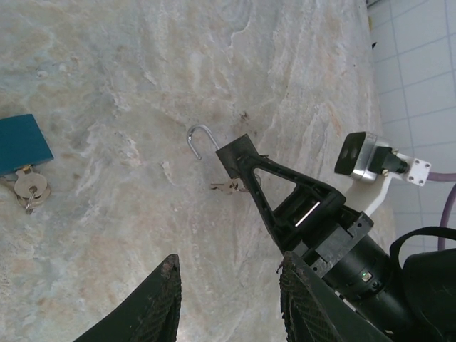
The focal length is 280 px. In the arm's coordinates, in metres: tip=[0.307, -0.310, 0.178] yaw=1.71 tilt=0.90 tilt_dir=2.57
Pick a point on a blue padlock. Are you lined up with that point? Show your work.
Blue padlock: at (24, 147)
Going straight down, the gripper lands at: (98, 238)
Gap right in the image ≈ -0.055 m
Gap up in the image ≈ 0.065 m
Image right, in the arm's axes = (cos(yaw), sin(yaw)) = (cos(1.71), sin(1.71)) = (-0.139, 0.990)
Image up, in the arm's axes = (-sin(yaw), cos(yaw)) = (-0.990, -0.139)
Move = gap right × image right + gap up × image up = -0.055 × (-0.139, 0.990) + 0.065 × (-0.990, -0.139) = (-0.057, -0.063) m
Goal = tip + move = (0.307, -0.310) + (-0.057, -0.063) = (0.250, -0.373) m
Distance to move = √((-0.057)² + (-0.063)²) = 0.085 m
Lined up (within 0.02 m)? 0.085 ≥ 0.02, so no
